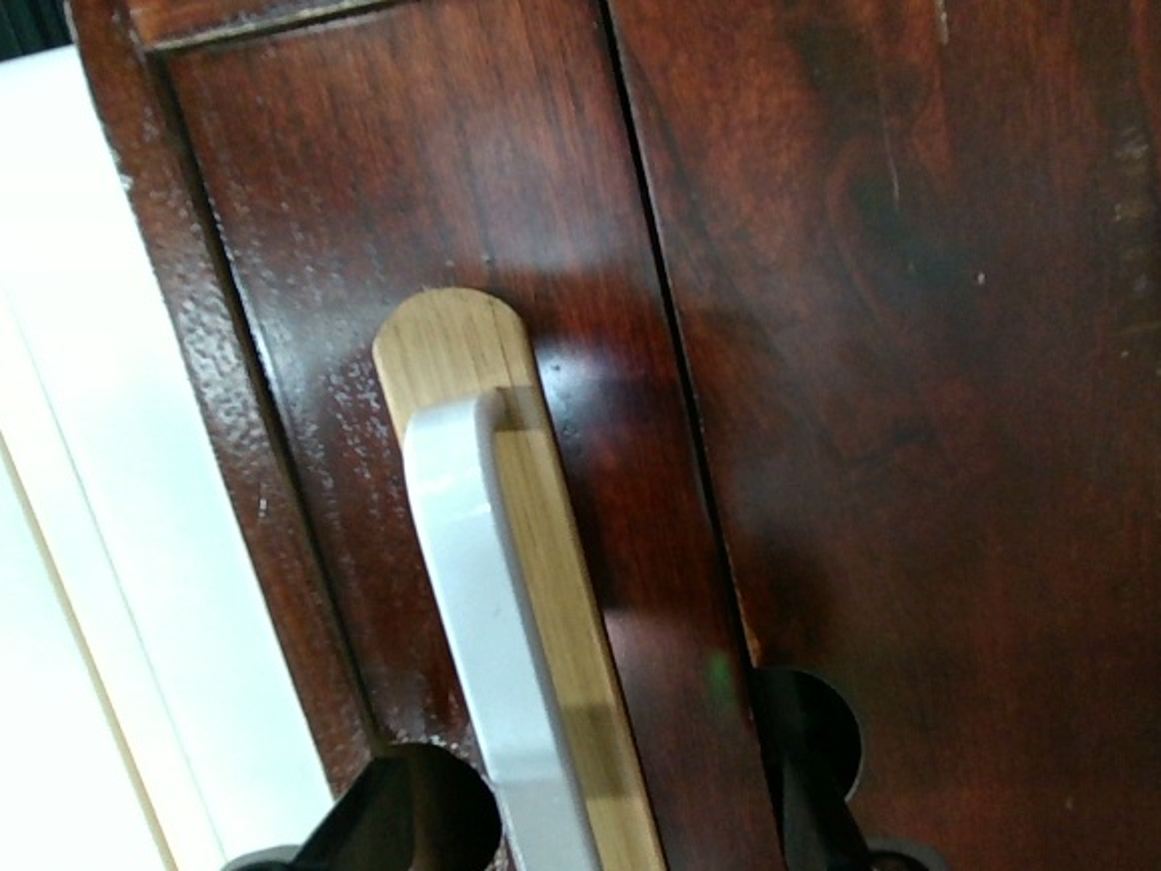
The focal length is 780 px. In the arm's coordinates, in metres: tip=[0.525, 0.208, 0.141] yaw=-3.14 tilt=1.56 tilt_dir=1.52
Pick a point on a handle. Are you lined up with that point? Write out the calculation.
Handle: at (499, 681)
Spot straight below the gripper: (741, 708)
Offset right in the picture ≈ -0.025 m
Offset up in the picture ≈ 0.029 m
Picture right, in the arm's axes = (cos(yaw), sin(yaw)) = (cos(-3.14), sin(-3.14)) = (-1.000, -0.002)
Picture up, in the arm's axes = (-sin(yaw), cos(yaw)) = (0.002, -1.000)
Move = offset right * picture right + offset up * picture up = -0.025 * (-1.000, -0.002) + 0.029 * (0.002, -1.000) = (0.025, -0.029) m
New position = tip + move = (0.525, 0.208) + (0.025, -0.029) = (0.550, 0.179) m
Distance to move = sqrt(0.025^2 + (-0.029)^2) = 0.038 m
Lined up (within 0.02 m)? 0.038 >= 0.02, so no
